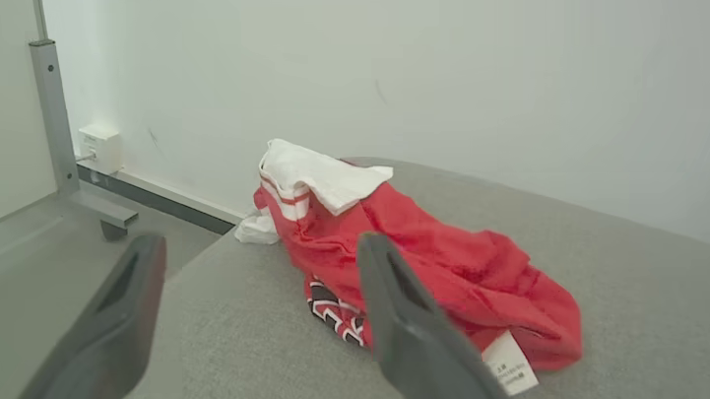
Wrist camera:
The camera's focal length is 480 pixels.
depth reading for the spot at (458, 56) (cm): 69.4
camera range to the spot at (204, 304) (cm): 31.4
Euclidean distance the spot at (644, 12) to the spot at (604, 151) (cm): 16.3
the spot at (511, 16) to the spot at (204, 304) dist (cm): 54.2
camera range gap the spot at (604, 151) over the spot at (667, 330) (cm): 34.3
